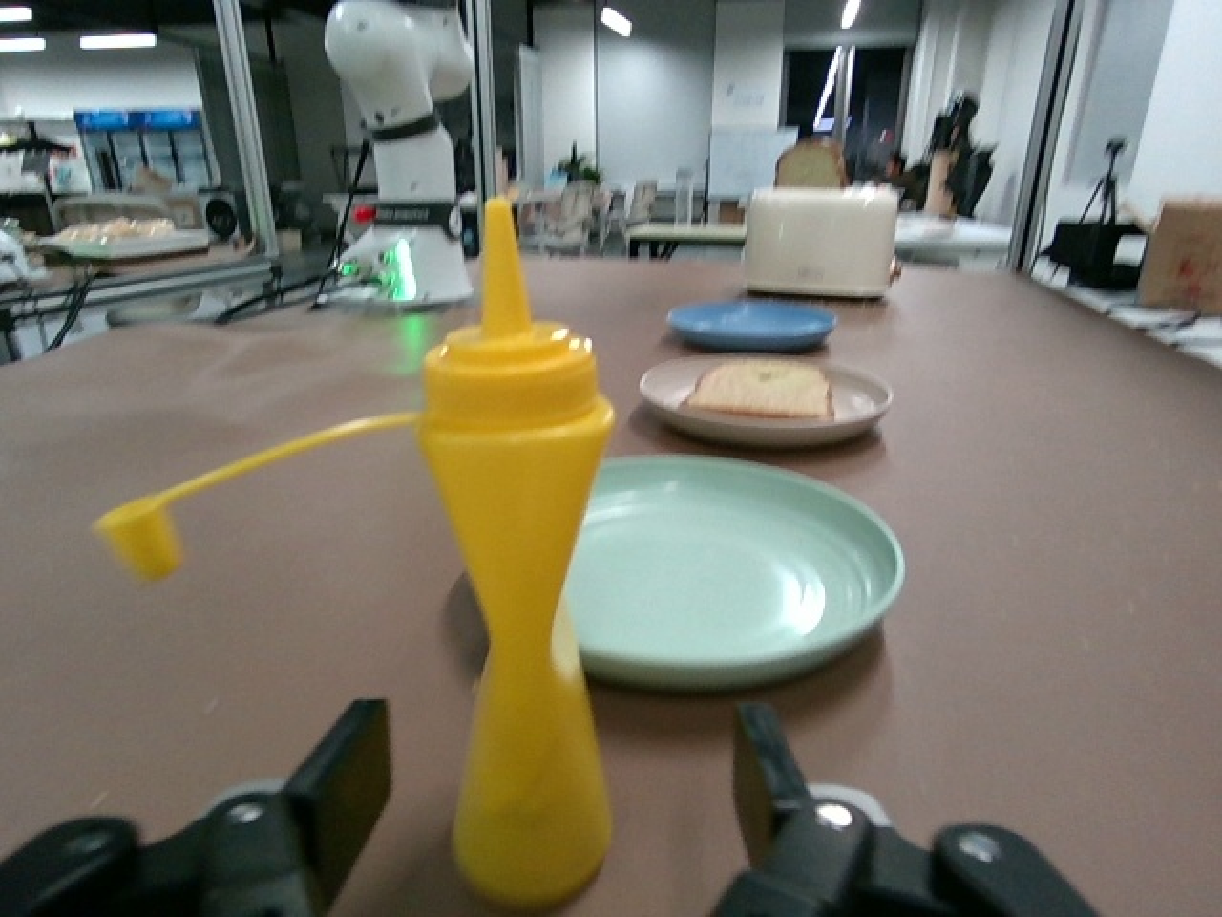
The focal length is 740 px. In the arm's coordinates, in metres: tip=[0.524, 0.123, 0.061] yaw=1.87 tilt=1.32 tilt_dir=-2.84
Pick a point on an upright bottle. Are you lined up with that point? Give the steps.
Upright bottle: pixel (518, 574)
Going straight down, the gripper lands: below the image
Gap right in the image ≈ -0.009 m
Gap up in the image ≈ 0.008 m
Image right, in the arm's axes = (cos(yaw), sin(yaw)) = (cos(1.87), sin(1.87)) = (-0.295, 0.956)
Image up, in the arm's axes = (-sin(yaw), cos(yaw)) = (-0.956, -0.295)
Move = gap right · image right + gap up · image up = -0.009 · (-0.295, 0.956) + 0.008 · (-0.956, -0.295) = (-0.005, -0.011) m
Target = tip + move = (0.524, 0.123) + (-0.005, -0.011) = (0.519, 0.112) m
Distance to move = √((-0.005)² + (-0.011)²) = 0.012 m
Lined up (within 0.02 m)? 0.012 < 0.02, so yes
